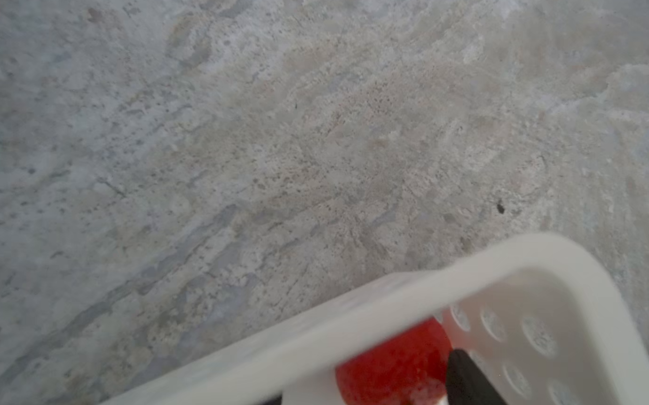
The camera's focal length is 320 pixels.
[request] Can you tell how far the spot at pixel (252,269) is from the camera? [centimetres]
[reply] Around 13.2 centimetres.
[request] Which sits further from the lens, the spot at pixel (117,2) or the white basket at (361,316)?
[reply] The spot at pixel (117,2) is the more distant one.
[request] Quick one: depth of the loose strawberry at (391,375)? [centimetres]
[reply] Close to 9.7 centimetres.
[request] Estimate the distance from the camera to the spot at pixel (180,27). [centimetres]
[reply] 14.5 centimetres, roughly.
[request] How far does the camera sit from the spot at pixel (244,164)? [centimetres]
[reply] Maybe 13.8 centimetres.
